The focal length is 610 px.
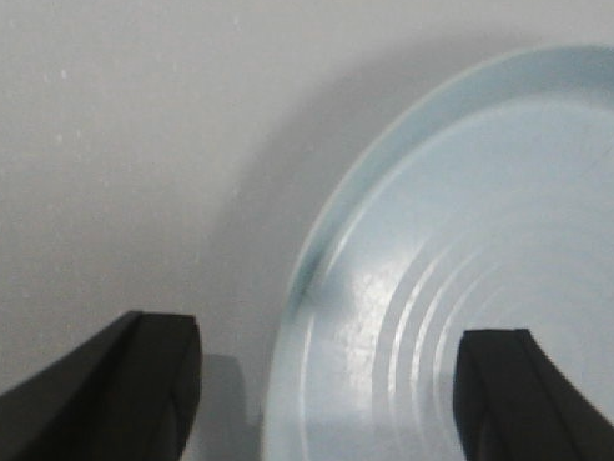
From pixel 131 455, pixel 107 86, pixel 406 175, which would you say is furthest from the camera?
pixel 406 175

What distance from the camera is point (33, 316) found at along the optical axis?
144 millimetres

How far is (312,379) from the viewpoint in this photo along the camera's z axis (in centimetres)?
16.2

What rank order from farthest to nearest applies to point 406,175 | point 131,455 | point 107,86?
point 406,175 → point 107,86 → point 131,455

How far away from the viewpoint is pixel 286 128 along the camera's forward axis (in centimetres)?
15.7

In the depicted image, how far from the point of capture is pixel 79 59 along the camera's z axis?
0.142 m

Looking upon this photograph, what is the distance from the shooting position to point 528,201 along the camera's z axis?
17.9cm

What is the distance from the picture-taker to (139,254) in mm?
149

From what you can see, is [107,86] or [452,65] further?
[452,65]

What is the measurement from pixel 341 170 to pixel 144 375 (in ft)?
0.276

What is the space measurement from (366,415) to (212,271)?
58mm

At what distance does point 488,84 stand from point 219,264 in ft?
0.293

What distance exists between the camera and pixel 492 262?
0.576ft

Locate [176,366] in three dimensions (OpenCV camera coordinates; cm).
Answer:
(-2.0, 2.1, 9.6)

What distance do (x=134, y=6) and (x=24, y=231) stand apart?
0.187ft

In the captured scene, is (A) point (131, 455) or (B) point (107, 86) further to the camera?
(B) point (107, 86)

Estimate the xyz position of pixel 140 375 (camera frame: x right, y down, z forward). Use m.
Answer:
(-0.025, 0.022, 0.093)

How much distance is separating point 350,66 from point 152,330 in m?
0.089

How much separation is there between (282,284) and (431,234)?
0.044m

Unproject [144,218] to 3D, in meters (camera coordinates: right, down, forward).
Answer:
(-0.039, -0.003, 0.149)

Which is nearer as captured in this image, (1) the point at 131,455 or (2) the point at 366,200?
(1) the point at 131,455

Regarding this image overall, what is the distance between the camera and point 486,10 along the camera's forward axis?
17.0 centimetres

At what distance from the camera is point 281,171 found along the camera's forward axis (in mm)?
157
